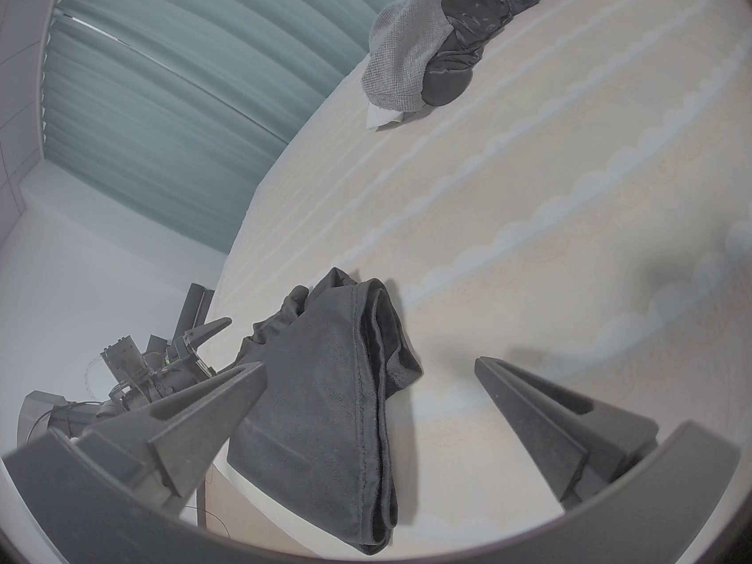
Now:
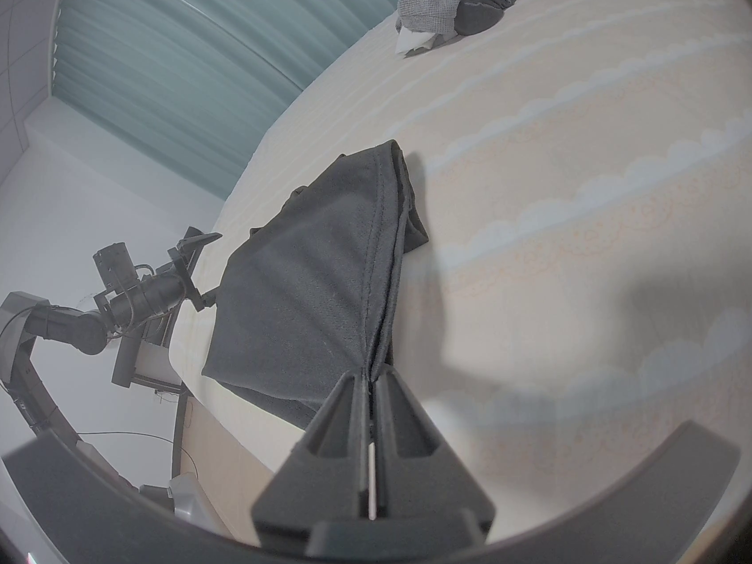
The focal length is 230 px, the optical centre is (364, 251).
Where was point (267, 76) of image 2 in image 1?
[251, 132]
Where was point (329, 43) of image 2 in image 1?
[306, 95]
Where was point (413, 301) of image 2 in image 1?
[401, 440]
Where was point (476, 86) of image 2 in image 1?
[449, 193]
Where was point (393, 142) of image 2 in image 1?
[371, 282]
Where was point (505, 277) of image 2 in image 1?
[472, 434]
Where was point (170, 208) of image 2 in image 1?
[170, 267]
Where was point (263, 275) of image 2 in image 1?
[270, 388]
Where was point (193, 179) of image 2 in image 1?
[190, 236]
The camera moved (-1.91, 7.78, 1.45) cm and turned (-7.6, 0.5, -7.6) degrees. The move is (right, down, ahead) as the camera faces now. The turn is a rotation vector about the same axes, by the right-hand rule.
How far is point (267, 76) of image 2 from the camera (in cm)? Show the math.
In image 1: (251, 132)
Lens distortion: too large to triangulate
Depth: about 123.6 cm
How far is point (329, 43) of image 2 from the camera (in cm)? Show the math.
In image 1: (306, 95)
Lens distortion: too large to triangulate
Depth: about 108.0 cm
